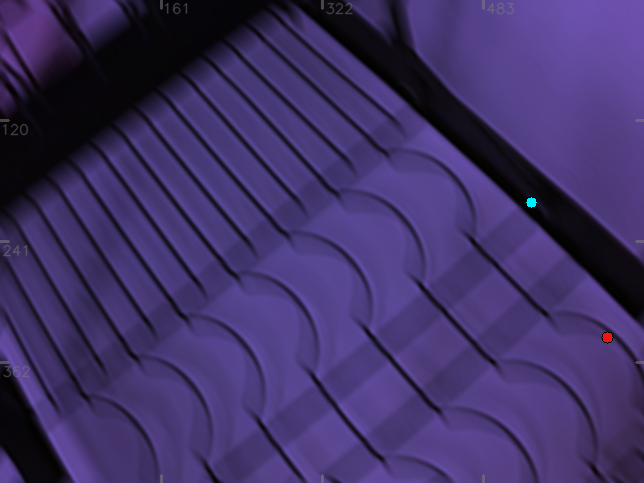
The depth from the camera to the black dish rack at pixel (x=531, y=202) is 38.7 centimetres.
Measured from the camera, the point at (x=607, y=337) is 38.2 centimetres away.
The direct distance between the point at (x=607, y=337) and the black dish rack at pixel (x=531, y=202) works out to 7.7 centimetres.
